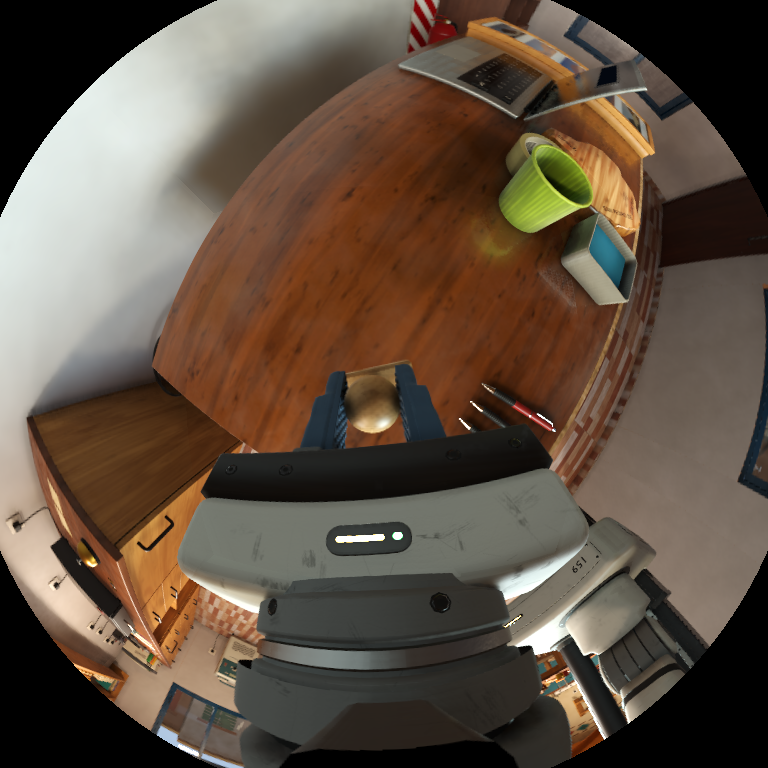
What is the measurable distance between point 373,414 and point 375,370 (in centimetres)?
6.2

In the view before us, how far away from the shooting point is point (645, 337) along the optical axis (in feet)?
3.301

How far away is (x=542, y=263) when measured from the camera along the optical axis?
0.851 ft

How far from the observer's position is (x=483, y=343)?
10.84 inches

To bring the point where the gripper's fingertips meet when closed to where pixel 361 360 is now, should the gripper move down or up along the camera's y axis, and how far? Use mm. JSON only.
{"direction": "up", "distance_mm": 24}

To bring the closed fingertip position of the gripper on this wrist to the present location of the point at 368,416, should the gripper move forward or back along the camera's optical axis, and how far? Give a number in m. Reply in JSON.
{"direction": "back", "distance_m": 0.038}

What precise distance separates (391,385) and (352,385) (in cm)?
2.1

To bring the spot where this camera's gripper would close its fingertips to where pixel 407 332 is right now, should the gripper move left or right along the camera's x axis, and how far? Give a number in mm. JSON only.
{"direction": "right", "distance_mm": 34}

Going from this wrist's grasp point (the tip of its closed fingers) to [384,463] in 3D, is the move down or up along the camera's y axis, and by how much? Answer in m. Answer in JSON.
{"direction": "down", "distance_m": 0.025}

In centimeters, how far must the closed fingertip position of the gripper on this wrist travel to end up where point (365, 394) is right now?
3.8

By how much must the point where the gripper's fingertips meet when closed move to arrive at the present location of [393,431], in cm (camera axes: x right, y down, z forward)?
(1.9, 5.7, 12.6)

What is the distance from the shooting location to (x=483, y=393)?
28.5 cm

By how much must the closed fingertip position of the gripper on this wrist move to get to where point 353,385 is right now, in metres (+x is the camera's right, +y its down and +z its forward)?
(-0.008, 0.003, -0.032)

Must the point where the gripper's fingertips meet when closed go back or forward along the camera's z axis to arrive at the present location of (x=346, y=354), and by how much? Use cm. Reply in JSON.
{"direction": "forward", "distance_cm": 11.0}

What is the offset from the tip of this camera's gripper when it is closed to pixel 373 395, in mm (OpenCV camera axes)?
(3, 8, -38)

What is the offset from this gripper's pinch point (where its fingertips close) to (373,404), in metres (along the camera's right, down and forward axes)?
(0.003, 0.012, -0.039)

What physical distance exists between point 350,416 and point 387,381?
0.027 metres

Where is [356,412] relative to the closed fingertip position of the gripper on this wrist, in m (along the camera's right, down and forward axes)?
(-0.006, 0.016, -0.036)

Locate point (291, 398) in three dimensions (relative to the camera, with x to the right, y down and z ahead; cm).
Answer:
(-10.8, 1.7, 28.0)

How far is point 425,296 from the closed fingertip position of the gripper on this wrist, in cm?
14.9
